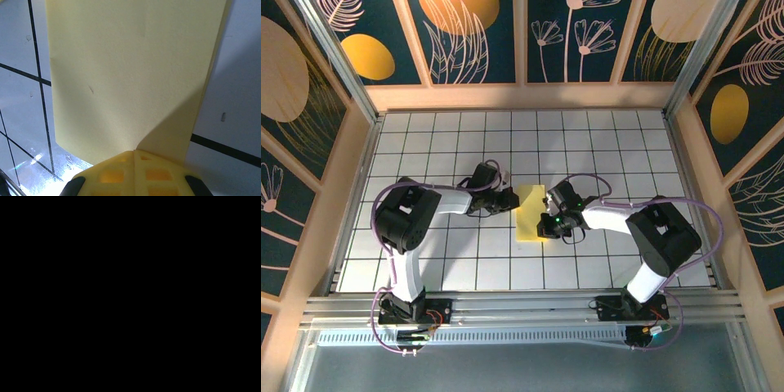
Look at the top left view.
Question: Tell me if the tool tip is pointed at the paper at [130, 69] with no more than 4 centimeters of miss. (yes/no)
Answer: no

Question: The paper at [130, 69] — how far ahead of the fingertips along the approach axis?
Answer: 0.3 inches

